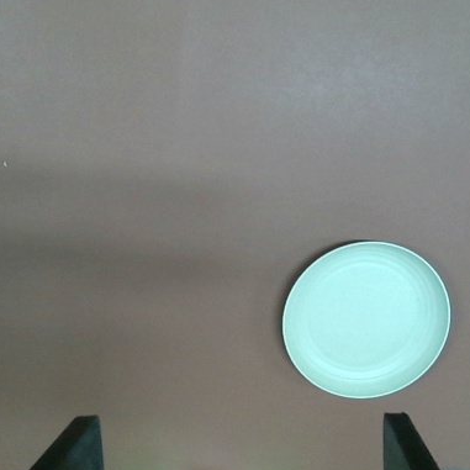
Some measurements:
Q: Hey, can you tell me if the plate @ (365,315) is wider than 40 centimeters?
A: no
Q: Without touching the camera, which way should the plate @ (365,315) be moved sideways so that it's centred horizontally in the frame?
A: left
